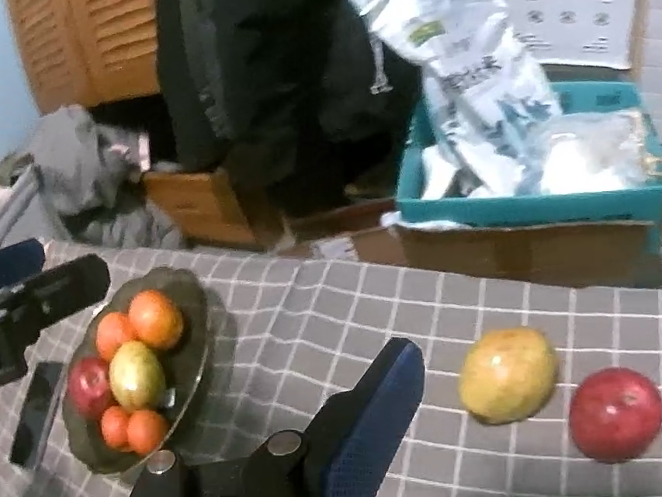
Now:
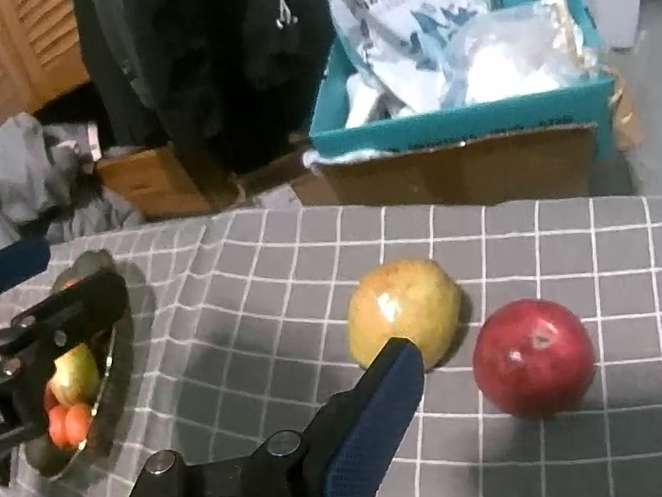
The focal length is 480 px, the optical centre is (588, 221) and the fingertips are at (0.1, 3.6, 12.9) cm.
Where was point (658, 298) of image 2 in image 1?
out of view
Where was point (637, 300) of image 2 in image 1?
out of view
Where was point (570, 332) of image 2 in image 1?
[651, 395]
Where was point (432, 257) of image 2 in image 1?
[528, 326]
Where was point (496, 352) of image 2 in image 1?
[595, 407]
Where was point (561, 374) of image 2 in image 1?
[645, 428]
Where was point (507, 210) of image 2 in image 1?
[592, 293]
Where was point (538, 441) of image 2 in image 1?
[612, 481]
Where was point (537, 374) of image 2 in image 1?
[628, 427]
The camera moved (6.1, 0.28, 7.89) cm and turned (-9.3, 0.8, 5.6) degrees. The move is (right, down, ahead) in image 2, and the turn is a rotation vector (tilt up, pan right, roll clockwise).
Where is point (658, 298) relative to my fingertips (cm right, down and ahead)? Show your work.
Same point in image 1: out of view, so can't triangulate
Depth by eye ≈ 33.1 cm
Right of the camera = (x - centre x) · depth / focal length = (658 - 588) · 33.1 / 480 = 4.8 cm
Down from the camera = (y - centre y) · depth / focal length = (298 - 221) · 33.1 / 480 = 5.3 cm
From the fingertips = (right, down, depth) - fingertips = (4.8, 5.3, 33.1) - (0.1, 3.6, 12.9) = (4.7, 1.7, 20.2) cm
If I closed now, would that point be between the fingertips? no
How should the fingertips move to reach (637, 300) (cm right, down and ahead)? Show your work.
Same point in image 1: out of view, so can't triangulate
Depth by eye ≈ 33.1 cm
Right of the camera = (x - centre x) · depth / focal length = (637 - 588) · 33.1 / 480 = 3.4 cm
Down from the camera = (y - centre y) · depth / focal length = (300 - 221) · 33.1 / 480 = 5.4 cm
From the fingertips = (right, down, depth) - fingertips = (3.4, 5.4, 33.1) - (0.1, 3.6, 12.9) = (3.3, 1.8, 20.2) cm
If I closed now, would that point be between the fingertips? no
